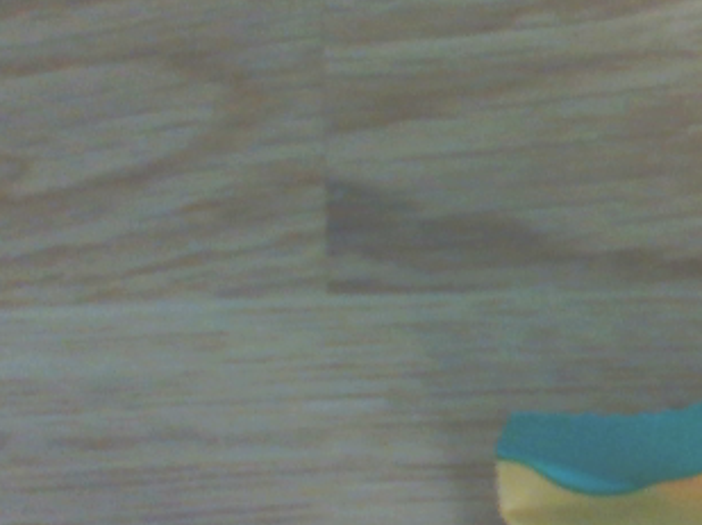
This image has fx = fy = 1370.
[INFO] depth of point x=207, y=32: 0.162m
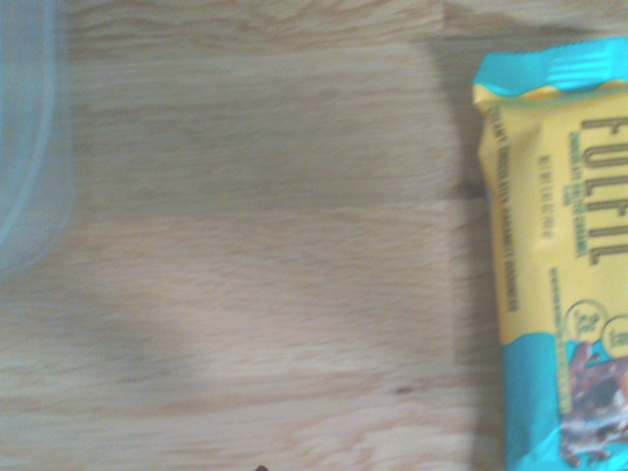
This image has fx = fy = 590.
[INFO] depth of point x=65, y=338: 0.192m
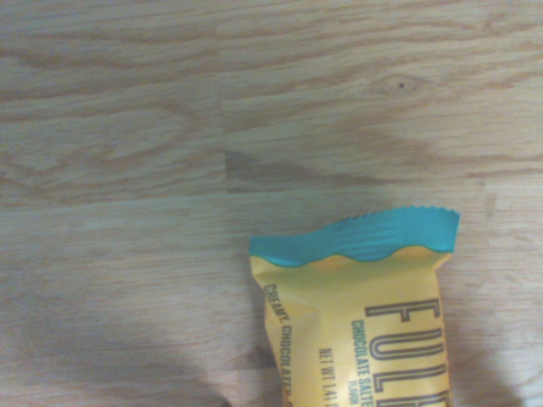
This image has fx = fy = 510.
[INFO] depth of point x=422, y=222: 0.142m
